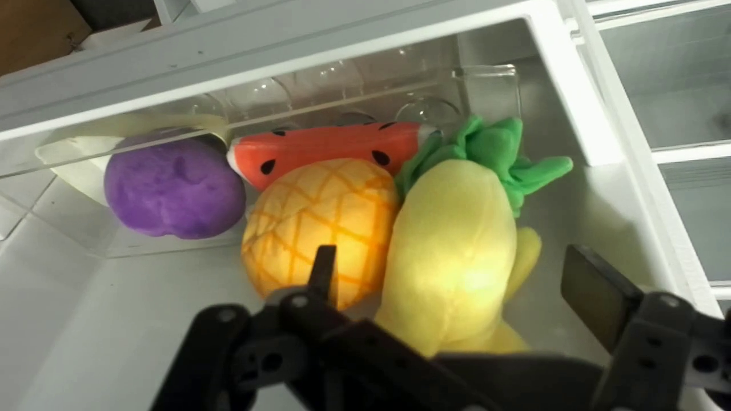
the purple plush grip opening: 8.1 centimetres.
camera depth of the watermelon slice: 25.4 centimetres.
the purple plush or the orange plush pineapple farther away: The purple plush.
